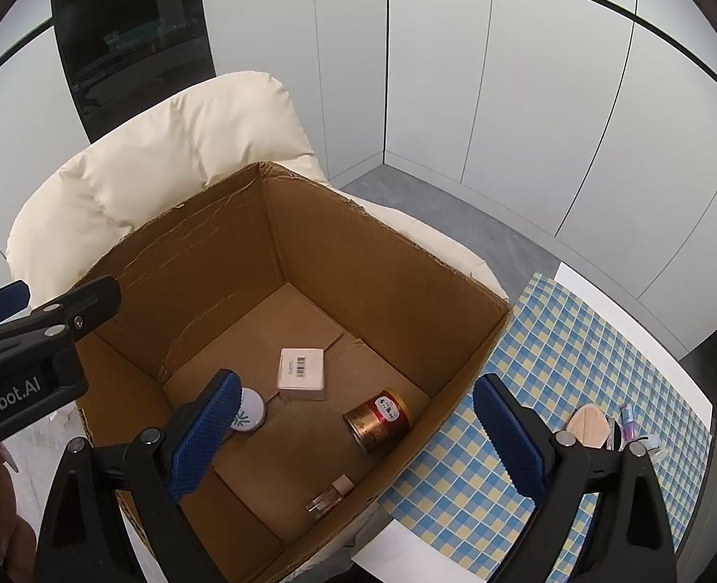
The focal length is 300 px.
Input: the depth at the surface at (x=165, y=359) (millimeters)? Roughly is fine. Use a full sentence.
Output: From the viewpoint of this photo, the surface at (x=165, y=359) is 352 millimetres away.
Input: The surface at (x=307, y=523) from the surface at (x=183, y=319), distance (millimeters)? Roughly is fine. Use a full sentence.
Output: The actual distance between the surface at (x=307, y=523) and the surface at (x=183, y=319) is close to 302 millimetres.
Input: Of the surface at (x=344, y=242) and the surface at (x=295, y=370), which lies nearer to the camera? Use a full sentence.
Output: Checking the surface at (x=344, y=242) against the surface at (x=295, y=370), the one with less depth is the surface at (x=344, y=242).
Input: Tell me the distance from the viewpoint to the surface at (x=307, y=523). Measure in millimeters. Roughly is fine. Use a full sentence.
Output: Along the camera's viewing axis, the surface at (x=307, y=523) is 264 millimetres out.
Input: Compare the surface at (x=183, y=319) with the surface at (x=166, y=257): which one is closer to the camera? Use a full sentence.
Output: Of the surface at (x=183, y=319) and the surface at (x=166, y=257), the lower depth value goes to the surface at (x=166, y=257).
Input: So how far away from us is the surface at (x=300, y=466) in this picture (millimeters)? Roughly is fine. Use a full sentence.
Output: The camera depth at the surface at (x=300, y=466) is 306 millimetres.
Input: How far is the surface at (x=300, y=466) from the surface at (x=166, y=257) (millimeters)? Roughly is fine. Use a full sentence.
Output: A string stretched from the surface at (x=300, y=466) to the surface at (x=166, y=257) would measure 285 millimetres.
